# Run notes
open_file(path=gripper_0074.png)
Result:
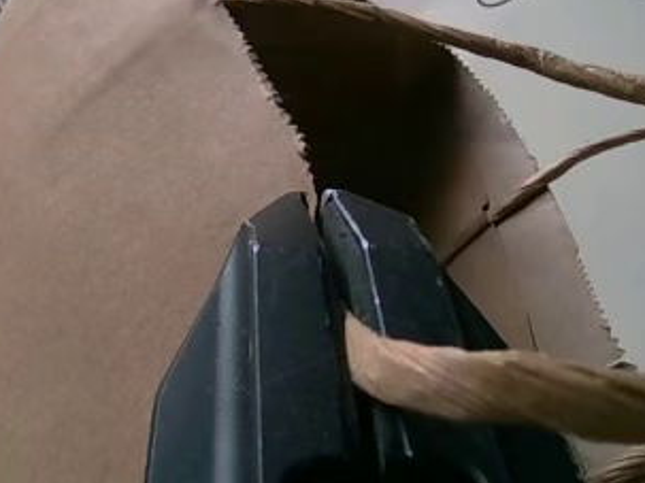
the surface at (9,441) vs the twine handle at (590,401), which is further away The surface at (9,441)
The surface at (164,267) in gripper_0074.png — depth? Approx. 4.3 inches
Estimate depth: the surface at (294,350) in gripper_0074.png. Approx. 2.6 inches
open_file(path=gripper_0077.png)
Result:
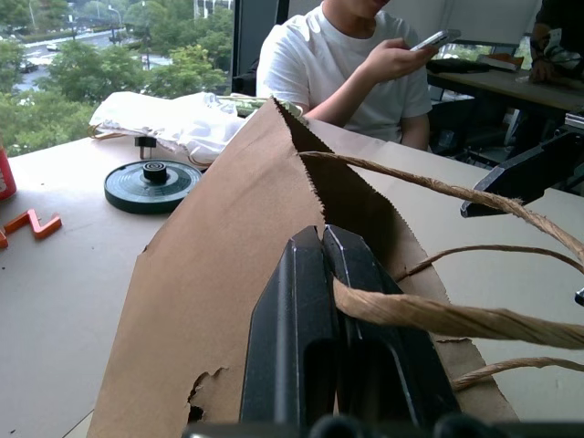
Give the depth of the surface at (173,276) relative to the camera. Approx. 6.5 inches
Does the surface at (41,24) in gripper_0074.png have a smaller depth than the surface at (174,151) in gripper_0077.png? Yes
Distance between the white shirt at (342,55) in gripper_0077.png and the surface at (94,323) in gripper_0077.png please Approx. 33.4 inches
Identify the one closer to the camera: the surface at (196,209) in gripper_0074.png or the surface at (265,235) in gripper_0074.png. The surface at (265,235) in gripper_0074.png
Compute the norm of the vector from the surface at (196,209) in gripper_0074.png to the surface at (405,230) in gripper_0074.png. Approx. 1.5 inches
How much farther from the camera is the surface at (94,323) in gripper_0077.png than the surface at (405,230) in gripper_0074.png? 7.7 inches
